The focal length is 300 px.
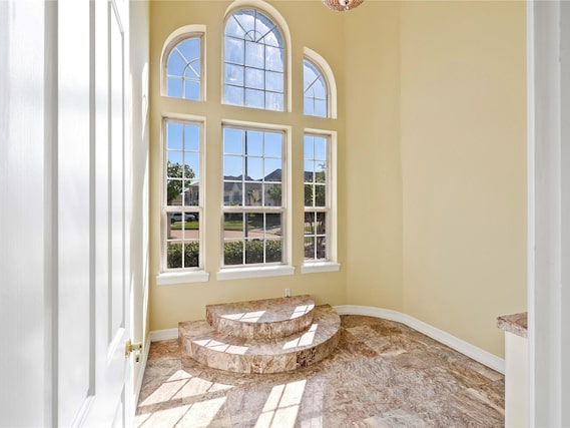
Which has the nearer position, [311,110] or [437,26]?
[437,26]

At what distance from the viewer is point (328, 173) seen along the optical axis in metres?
4.03

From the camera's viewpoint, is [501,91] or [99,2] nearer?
[99,2]

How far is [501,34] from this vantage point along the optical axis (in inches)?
102

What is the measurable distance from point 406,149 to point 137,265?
3141 millimetres

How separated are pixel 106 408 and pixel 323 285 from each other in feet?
10.8

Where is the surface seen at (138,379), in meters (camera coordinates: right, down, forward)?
(-1.07, 1.21, 2.13)

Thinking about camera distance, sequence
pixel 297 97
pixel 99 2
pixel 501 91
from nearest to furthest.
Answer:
pixel 99 2
pixel 501 91
pixel 297 97

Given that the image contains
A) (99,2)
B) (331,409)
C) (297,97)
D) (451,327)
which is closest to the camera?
(99,2)

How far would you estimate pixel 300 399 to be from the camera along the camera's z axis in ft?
7.21

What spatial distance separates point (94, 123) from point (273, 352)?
243 centimetres

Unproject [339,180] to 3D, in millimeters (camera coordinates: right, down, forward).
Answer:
(709, -436, 3946)

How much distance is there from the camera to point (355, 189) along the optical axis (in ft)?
13.0

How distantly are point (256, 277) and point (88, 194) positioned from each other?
9.91 feet

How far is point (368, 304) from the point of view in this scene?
392cm

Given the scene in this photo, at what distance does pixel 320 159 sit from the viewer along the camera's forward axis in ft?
13.1

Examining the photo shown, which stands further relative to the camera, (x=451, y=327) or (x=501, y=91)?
(x=451, y=327)

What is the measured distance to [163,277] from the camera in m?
3.09

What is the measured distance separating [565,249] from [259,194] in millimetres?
3349

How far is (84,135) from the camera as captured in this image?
59cm

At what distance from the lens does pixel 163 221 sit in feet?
10.7

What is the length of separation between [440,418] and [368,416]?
0.47m

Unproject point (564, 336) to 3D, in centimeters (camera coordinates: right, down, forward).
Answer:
(40, 18, 44)
